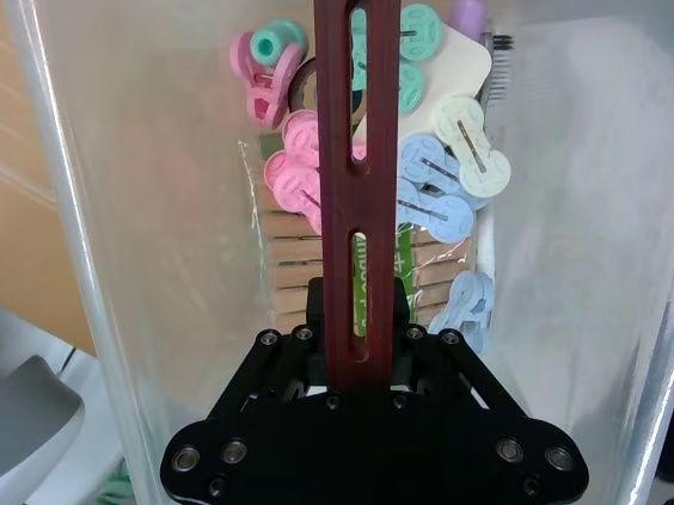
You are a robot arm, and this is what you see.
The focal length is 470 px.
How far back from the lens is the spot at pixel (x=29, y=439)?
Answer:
approximately 47.2 cm
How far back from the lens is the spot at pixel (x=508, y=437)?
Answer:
approximately 11.5 cm
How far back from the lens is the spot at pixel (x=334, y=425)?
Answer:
approximately 11.8 cm
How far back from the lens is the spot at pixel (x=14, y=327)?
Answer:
approximately 62.4 cm
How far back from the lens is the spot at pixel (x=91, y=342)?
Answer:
approximately 49.1 cm
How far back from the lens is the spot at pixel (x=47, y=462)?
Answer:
approximately 50.6 cm
